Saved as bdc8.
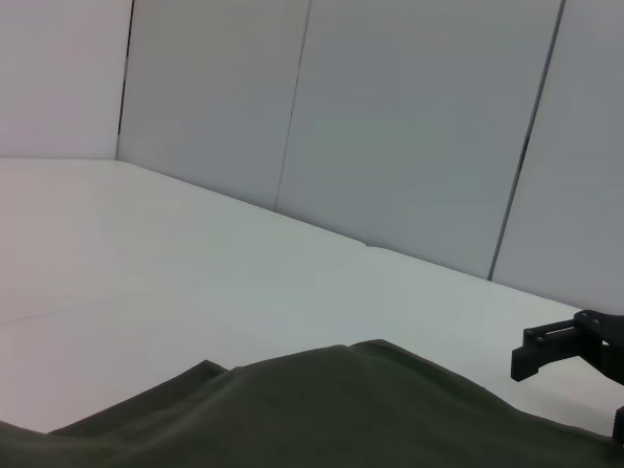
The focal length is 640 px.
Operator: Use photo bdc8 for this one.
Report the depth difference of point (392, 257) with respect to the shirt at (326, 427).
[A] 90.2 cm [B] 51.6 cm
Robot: [B] 51.6 cm
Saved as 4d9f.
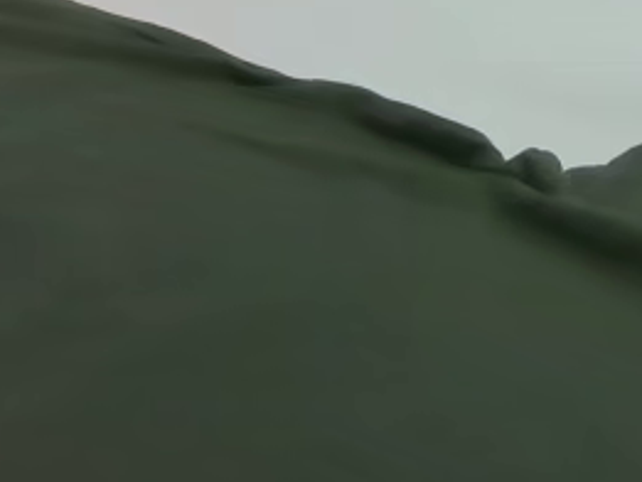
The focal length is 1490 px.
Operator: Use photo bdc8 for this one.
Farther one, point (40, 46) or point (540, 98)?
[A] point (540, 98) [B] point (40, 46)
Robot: [B] point (40, 46)
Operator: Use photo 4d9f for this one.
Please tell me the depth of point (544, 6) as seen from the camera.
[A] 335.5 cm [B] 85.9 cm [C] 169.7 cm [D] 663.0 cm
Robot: [B] 85.9 cm
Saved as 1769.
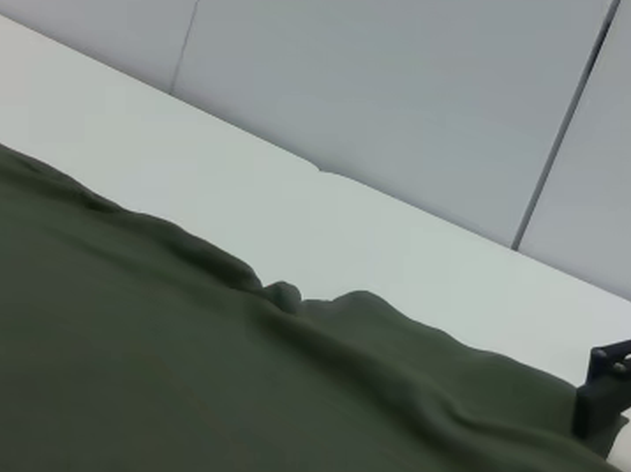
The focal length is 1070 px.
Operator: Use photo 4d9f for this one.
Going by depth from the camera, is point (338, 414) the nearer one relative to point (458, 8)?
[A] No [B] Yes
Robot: [B] Yes
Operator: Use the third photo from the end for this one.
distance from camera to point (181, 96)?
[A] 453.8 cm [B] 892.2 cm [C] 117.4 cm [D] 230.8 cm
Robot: [C] 117.4 cm
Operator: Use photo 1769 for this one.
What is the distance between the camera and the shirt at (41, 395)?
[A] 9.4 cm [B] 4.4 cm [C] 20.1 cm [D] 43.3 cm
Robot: [D] 43.3 cm
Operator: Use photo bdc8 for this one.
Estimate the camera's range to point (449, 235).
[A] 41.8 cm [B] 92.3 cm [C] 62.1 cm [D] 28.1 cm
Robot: [B] 92.3 cm
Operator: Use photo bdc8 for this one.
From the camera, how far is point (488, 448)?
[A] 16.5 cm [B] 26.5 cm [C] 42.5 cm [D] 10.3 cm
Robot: [C] 42.5 cm
